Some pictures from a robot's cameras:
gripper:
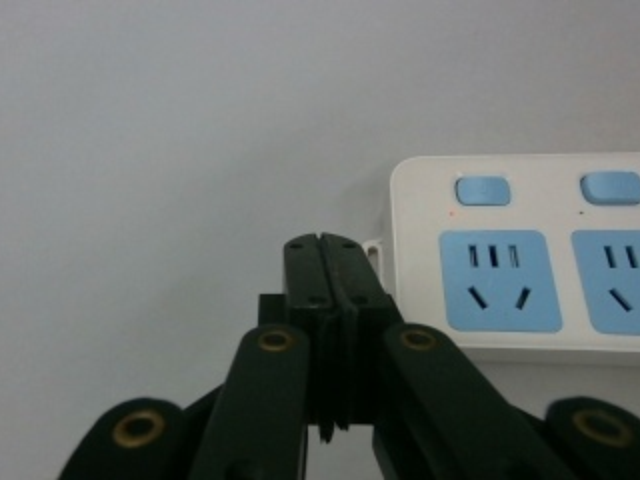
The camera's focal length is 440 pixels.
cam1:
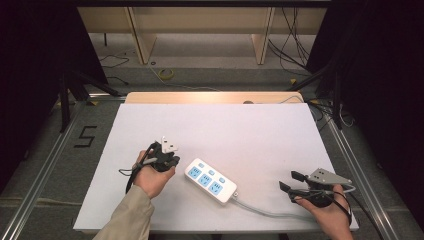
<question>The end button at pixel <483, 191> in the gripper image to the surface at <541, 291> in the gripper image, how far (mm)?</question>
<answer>40</answer>
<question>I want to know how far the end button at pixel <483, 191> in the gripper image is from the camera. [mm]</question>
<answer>161</answer>
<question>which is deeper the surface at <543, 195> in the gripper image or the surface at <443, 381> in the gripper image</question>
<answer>surface at <543, 195> in the gripper image</answer>
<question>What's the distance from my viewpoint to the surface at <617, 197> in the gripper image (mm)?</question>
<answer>156</answer>
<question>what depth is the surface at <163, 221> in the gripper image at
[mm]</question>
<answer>192</answer>
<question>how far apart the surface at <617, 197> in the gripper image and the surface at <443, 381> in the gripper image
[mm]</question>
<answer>128</answer>
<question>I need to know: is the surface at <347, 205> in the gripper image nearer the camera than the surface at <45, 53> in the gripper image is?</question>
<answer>Yes</answer>
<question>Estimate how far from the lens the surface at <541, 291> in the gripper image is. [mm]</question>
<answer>146</answer>
